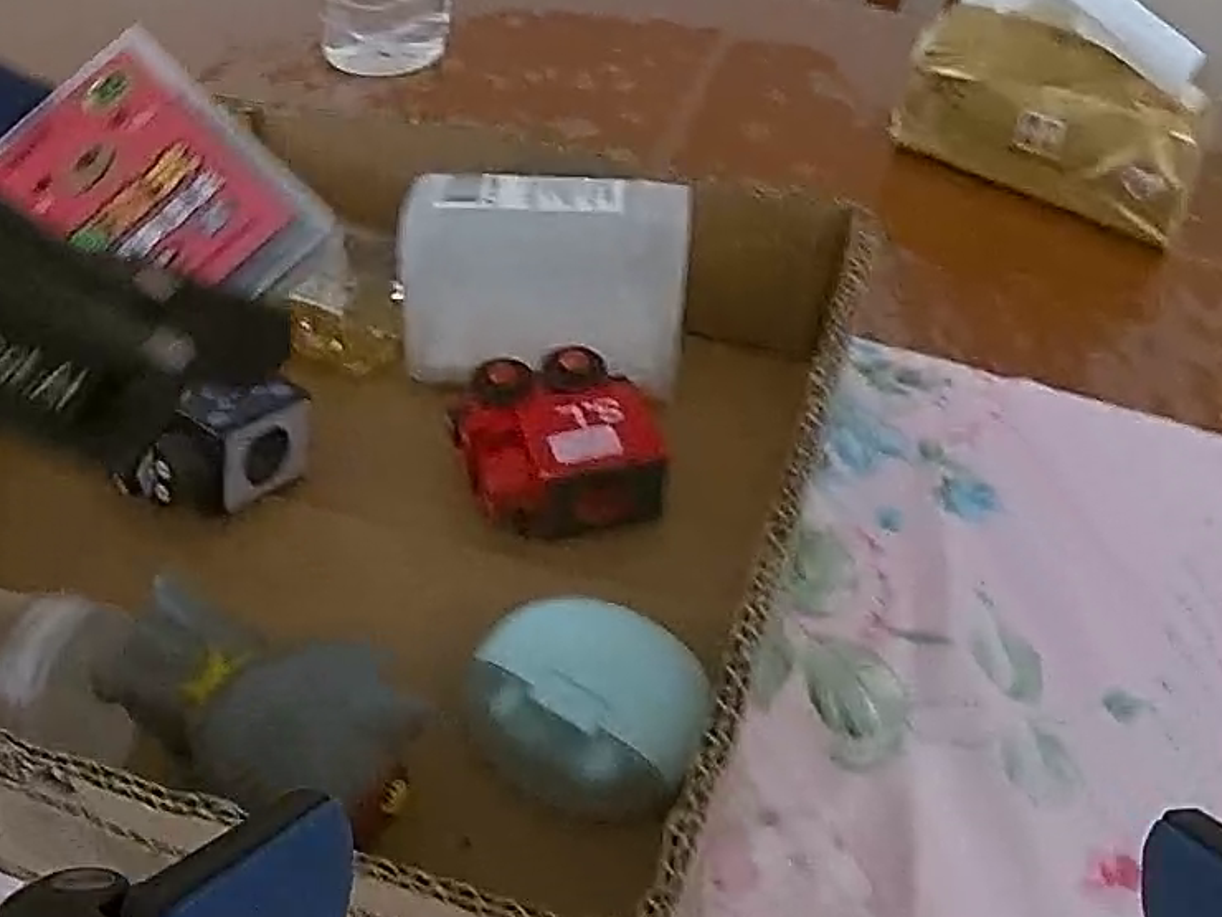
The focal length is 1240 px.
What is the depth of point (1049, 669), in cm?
34.5
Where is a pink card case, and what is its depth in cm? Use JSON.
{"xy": [159, 187], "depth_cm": 21.4}
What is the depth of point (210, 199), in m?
0.21
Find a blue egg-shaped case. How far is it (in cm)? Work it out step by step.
Location: (588, 707)
Edge pixels: (541, 800), (630, 608)
Apparent span = √((630 - 541)² + (800 - 608)²) = 212 px
Actual span ≈ 5.0 cm
Distance = focal length · actual span / apparent span = 1240 · 5.0 / 212 = 29.2 cm
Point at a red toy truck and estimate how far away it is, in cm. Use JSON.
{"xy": [563, 443], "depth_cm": 32.4}
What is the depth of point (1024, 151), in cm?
50.3
